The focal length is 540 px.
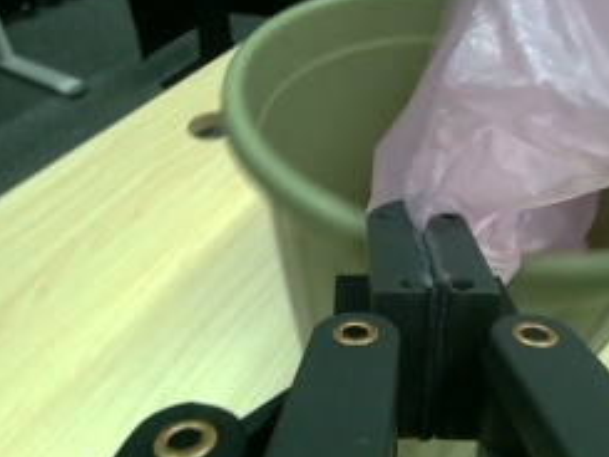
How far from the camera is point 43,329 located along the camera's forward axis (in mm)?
379

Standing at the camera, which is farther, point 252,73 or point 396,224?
point 252,73

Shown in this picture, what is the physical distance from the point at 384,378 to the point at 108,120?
187.6 cm

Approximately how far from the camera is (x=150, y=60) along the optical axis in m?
2.06

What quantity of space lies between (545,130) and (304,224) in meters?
0.09

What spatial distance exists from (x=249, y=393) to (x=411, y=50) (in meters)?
0.23

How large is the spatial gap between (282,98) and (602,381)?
0.23 meters

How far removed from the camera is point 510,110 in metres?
0.10

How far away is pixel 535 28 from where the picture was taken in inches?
4.03

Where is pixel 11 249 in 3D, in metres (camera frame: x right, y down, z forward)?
(-0.220, 0.015, 0.433)

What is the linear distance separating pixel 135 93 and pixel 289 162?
1.77 meters

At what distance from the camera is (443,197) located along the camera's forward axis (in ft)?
0.35

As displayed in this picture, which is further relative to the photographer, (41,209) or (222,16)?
(222,16)

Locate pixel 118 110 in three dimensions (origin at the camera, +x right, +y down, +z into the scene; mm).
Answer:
(-605, -389, 1829)

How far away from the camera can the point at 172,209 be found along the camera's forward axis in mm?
460

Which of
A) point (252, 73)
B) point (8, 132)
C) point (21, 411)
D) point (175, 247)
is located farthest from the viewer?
point (8, 132)

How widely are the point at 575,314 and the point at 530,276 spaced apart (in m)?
0.04

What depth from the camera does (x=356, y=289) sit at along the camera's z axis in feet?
0.30

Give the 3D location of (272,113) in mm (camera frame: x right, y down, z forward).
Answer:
(-15, -55, 259)

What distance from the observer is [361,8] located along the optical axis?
0.29 m

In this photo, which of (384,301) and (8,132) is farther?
(8,132)

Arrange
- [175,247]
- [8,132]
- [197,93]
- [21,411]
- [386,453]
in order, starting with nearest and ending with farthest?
[386,453]
[21,411]
[175,247]
[197,93]
[8,132]

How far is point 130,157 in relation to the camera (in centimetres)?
51.4
